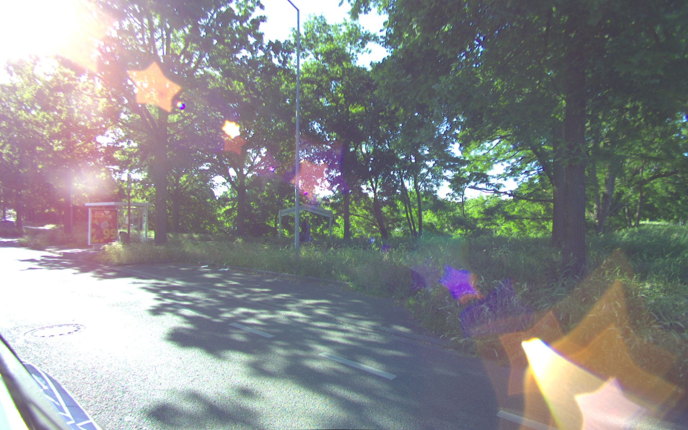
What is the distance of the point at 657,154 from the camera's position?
2395 cm

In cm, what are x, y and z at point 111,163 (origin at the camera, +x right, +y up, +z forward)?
(-1485, 317, 2341)

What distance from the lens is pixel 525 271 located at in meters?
5.64

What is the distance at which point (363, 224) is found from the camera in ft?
98.6

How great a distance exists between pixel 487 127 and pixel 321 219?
1998cm

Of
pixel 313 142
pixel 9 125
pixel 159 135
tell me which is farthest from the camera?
pixel 9 125

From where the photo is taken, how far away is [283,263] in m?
10.2

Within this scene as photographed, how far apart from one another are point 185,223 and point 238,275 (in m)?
26.2

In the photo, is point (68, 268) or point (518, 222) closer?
point (68, 268)

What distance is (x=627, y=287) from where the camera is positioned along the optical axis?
16.5ft

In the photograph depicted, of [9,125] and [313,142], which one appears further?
[9,125]

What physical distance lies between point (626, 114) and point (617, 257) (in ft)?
9.22

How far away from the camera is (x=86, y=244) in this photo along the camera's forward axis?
21225 mm

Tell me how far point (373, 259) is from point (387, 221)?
18.4m

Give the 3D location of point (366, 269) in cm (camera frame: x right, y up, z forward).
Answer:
(61, -120, 787)

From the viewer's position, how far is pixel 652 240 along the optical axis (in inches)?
431

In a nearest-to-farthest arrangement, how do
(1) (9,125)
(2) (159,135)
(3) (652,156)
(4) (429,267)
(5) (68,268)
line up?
(4) (429,267)
(5) (68,268)
(2) (159,135)
(1) (9,125)
(3) (652,156)

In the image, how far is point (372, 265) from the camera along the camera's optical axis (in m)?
8.51

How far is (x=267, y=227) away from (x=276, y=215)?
3.14 m

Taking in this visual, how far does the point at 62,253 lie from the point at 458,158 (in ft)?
76.9

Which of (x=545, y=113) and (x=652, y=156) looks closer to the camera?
(x=545, y=113)

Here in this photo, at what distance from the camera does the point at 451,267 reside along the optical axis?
19.7 feet

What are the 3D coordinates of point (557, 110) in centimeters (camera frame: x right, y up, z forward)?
(317, 146, 519)
